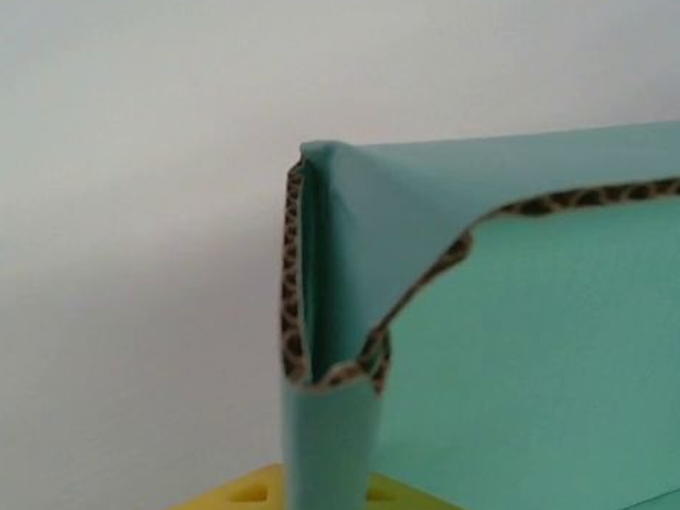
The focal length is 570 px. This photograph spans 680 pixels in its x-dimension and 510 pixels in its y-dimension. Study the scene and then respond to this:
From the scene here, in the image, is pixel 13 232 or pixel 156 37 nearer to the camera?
pixel 13 232

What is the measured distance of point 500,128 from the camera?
345mm

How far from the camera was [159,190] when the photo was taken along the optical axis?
291 mm

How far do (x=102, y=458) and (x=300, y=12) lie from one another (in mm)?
304

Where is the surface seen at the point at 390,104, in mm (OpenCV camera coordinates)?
(30, -89, 347)

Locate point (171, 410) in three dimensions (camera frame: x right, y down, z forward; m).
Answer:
(-0.069, 0.063, 0.228)

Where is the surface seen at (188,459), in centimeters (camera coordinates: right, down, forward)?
(-6.0, 8.0, 21.8)

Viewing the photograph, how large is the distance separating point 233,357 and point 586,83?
0.288 metres

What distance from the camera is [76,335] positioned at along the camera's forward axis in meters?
0.241

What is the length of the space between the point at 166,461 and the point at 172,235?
0.109m

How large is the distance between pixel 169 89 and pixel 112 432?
0.660ft

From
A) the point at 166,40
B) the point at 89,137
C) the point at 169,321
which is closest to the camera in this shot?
the point at 169,321

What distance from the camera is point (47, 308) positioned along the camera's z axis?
24.6 cm

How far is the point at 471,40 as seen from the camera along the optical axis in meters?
0.391

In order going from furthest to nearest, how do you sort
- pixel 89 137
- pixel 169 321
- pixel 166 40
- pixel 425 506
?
pixel 166 40 > pixel 89 137 > pixel 169 321 > pixel 425 506

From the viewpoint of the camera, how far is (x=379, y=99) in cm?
34.8

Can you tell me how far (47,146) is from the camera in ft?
0.980

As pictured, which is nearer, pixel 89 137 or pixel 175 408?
pixel 175 408

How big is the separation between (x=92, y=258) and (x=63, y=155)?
70 millimetres

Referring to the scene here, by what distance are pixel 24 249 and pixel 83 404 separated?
0.086 meters

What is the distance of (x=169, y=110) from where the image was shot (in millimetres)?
323

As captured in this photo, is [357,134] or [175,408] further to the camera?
[357,134]

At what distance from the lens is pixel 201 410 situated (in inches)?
9.03
